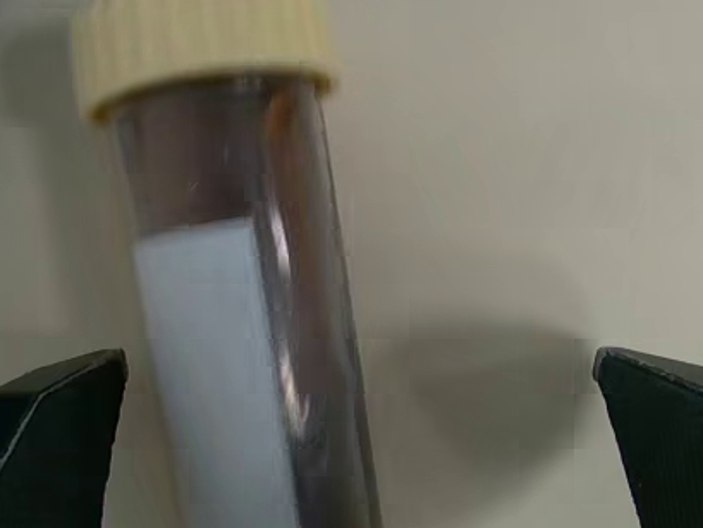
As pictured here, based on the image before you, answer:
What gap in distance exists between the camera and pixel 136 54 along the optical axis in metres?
0.085

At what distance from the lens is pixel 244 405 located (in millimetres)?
83

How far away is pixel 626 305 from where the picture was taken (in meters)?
0.108

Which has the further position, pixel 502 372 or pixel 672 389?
pixel 502 372

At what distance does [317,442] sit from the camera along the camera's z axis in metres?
0.085

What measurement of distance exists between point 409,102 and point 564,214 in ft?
0.096

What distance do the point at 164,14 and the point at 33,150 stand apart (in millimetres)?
37

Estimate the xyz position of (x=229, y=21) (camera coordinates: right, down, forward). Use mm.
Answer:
(-15, -30, 85)

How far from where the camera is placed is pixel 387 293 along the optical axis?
10.6cm

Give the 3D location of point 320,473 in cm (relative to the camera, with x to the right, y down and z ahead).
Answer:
(-0.4, 2.7, 8.5)

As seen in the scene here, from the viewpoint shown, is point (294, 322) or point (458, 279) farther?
point (458, 279)

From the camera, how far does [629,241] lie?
10.9cm

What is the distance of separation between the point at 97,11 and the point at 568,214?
0.074 m

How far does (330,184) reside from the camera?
97 millimetres

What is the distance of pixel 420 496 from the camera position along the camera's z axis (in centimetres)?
10.5

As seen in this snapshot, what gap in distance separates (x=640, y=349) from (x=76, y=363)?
8.3 centimetres

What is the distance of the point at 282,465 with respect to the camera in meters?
0.083

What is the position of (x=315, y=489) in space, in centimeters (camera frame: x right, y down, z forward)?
(-0.5, 2.9, 8.4)

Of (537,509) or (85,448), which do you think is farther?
(537,509)

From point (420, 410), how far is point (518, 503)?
0.069ft
